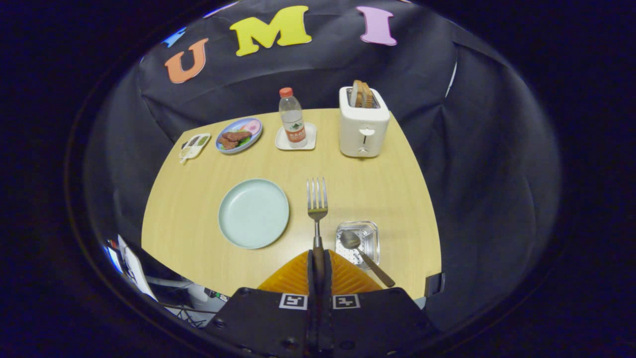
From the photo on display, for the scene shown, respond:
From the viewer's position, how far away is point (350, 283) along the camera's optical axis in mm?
80

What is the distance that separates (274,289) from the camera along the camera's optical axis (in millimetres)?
69

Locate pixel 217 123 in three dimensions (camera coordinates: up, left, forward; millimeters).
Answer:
(362, 562, 659)

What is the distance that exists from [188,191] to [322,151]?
0.54m

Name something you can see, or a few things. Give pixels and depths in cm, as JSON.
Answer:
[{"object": "holder", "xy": [358, 242], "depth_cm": 30.4}, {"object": "counter", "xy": [198, 199], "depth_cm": 42.2}, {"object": "pale green plate", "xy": [254, 214], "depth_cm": 38.9}]

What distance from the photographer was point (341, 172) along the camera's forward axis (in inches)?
18.10

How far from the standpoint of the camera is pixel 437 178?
2.438 feet

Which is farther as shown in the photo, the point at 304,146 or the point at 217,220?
the point at 304,146

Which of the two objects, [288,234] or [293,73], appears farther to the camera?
[293,73]

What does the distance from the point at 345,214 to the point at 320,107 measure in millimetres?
642

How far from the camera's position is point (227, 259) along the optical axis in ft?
1.04

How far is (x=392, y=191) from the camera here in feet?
1.37

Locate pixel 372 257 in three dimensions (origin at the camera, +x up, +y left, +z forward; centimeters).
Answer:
(-19.6, -11.4, 31.7)

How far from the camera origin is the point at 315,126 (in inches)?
22.87

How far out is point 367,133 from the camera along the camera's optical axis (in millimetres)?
372

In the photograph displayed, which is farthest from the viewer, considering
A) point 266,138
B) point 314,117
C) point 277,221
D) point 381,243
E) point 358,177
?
point 314,117

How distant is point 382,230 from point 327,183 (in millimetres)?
206

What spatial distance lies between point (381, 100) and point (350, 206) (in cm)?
35.4
